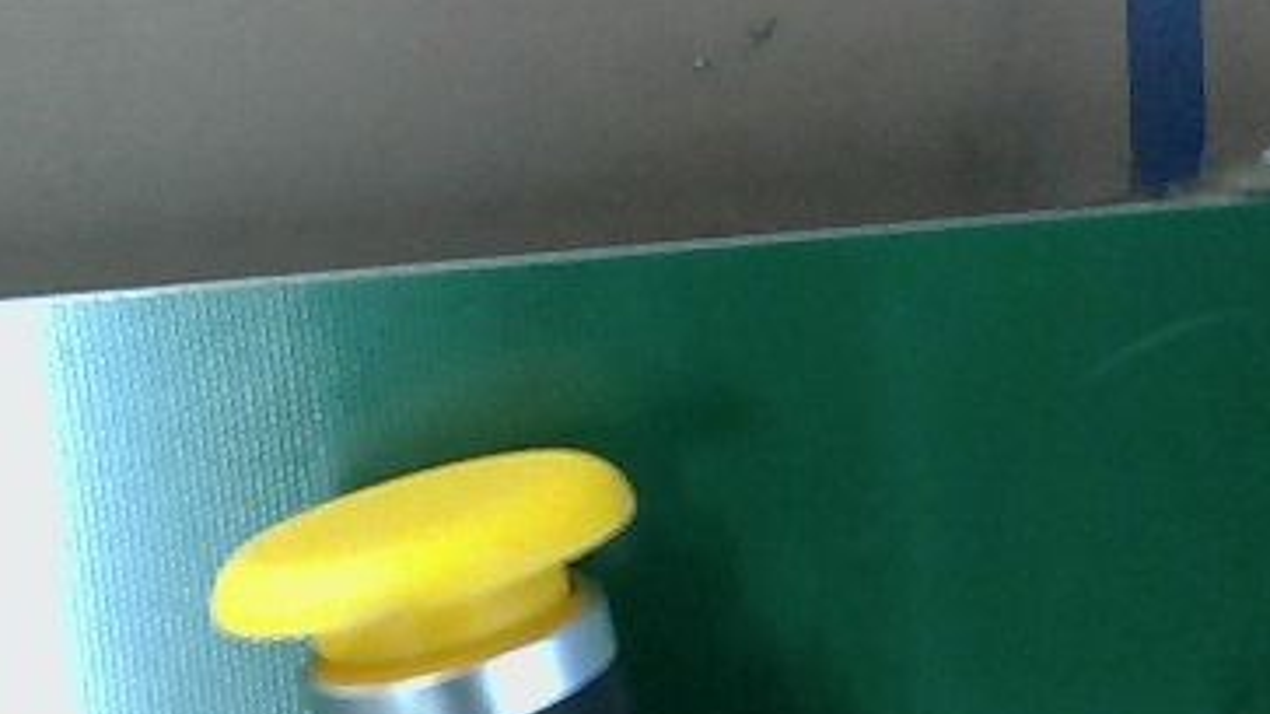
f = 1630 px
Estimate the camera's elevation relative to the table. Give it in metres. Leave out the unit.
0.237
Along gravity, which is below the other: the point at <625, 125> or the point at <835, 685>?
point at <625, 125>
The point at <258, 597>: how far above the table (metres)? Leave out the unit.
0.086
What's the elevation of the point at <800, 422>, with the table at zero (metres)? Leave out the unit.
0.070
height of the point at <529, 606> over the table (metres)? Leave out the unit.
0.086
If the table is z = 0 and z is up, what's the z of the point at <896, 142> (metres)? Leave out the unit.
0.000
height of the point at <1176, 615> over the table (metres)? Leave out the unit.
0.069
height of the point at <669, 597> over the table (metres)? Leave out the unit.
0.069
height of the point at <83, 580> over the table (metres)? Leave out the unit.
0.070
